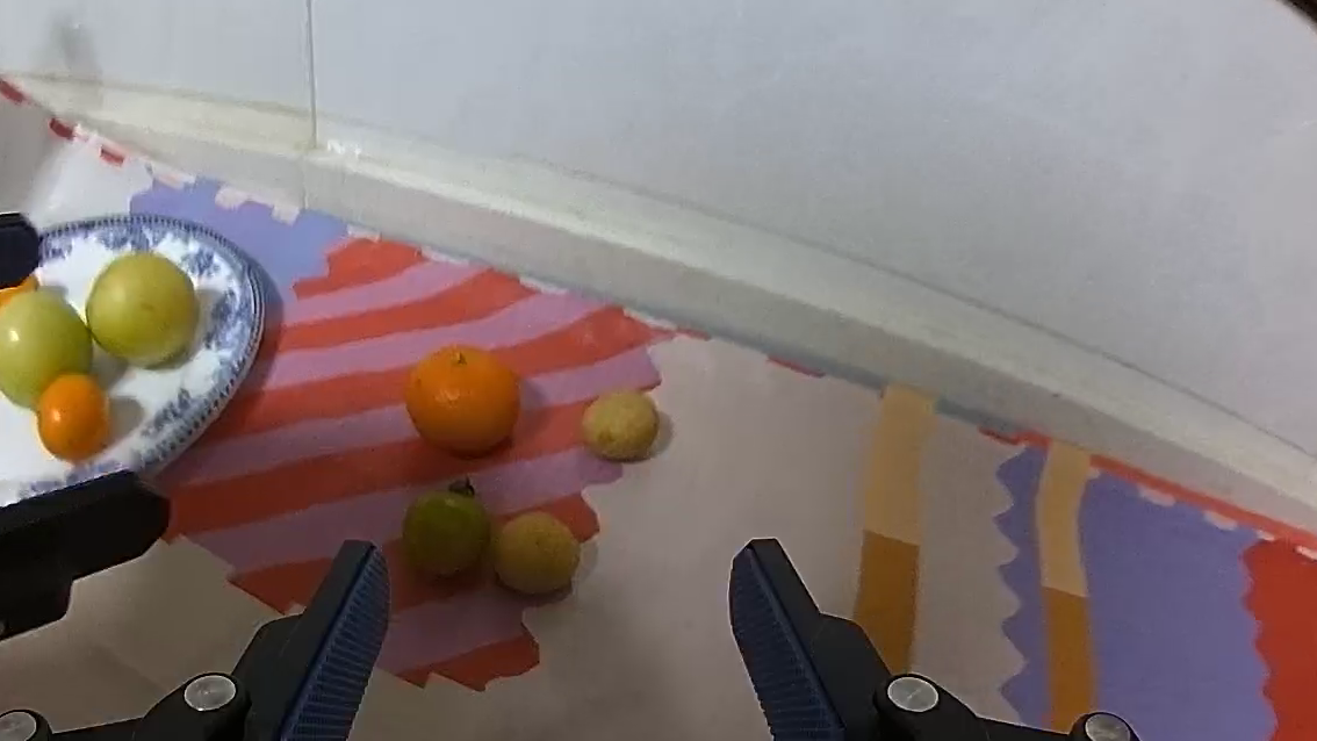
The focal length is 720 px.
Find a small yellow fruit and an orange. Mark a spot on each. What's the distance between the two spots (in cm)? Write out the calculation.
Small yellow fruit: at (617, 425), depth ≈ 26.0 cm
Orange: at (463, 396), depth ≈ 25.2 cm
Difference in the image plane ≈ 5.6 cm
Depth difference = 26.0 − 25.2 = 0.8 cm
Straight-line distance = √(difference in the image plane² + depth difference²) = √(5.6² + 0.8²) = 5.7 cm
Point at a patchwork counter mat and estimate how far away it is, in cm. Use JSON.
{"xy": [1131, 583], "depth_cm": 23.3}
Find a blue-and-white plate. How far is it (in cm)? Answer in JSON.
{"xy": [202, 396], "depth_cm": 25.8}
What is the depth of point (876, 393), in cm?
29.8
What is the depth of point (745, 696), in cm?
20.2
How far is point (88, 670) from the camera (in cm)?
17.7
